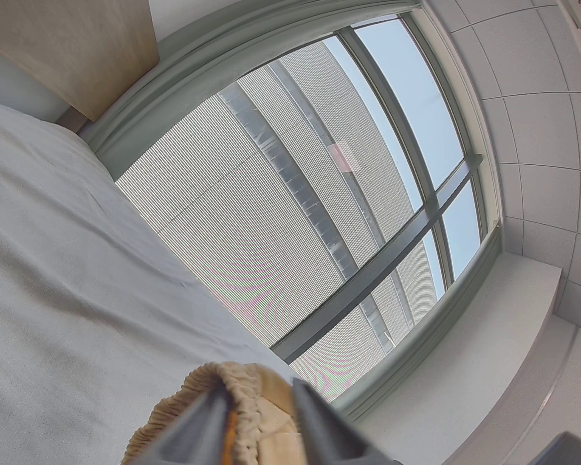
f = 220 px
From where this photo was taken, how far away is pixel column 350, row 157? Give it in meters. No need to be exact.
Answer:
1.4
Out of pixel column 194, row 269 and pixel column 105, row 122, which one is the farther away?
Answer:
pixel column 194, row 269
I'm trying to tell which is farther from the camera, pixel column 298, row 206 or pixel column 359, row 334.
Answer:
pixel column 359, row 334
